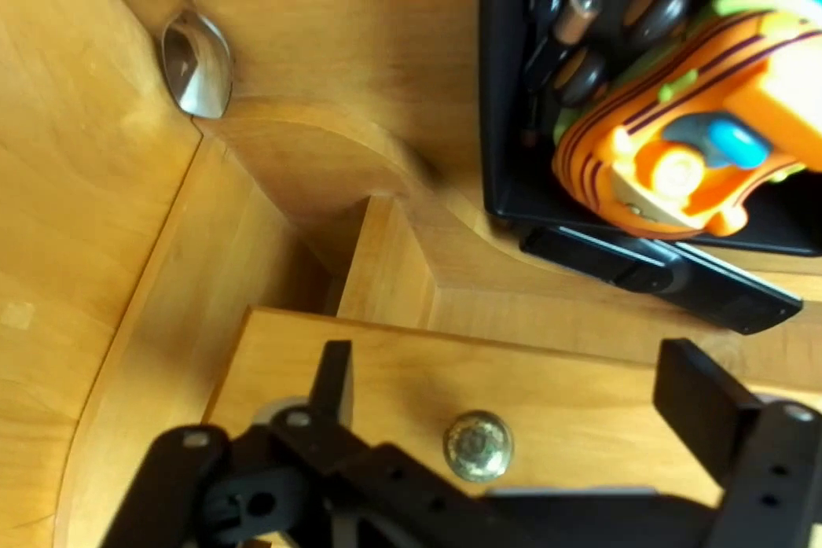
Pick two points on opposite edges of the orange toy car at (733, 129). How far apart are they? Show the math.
Actual size: about 6.4 cm
Edge pixels: (667, 45), (773, 180)
Size in pixels = sqrt((773 - 667)^2 + (180 - 45)^2) = 172 px
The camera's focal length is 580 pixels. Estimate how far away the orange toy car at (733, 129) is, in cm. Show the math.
Distance from the camera = focal length * actual size / size in pixels = 580 * 6.4 / 172 = 21.6 cm
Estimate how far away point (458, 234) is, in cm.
40.1
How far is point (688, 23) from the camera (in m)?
0.202
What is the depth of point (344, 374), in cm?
13.8
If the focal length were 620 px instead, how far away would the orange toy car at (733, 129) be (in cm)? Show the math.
Distance from the camera = focal length * actual size / size in pixels = 620 * 6.4 / 172 = 23.1 cm
